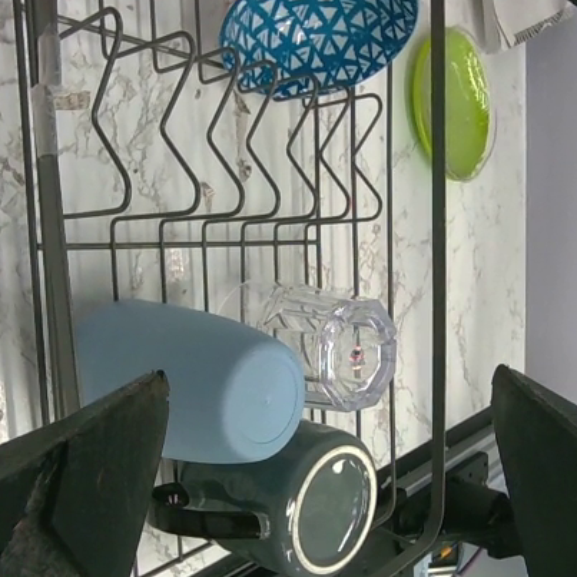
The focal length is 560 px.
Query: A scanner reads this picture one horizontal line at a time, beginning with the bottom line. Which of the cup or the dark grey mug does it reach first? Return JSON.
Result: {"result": "the dark grey mug"}
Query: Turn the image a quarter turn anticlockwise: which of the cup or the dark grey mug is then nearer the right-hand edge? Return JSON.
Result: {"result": "the dark grey mug"}
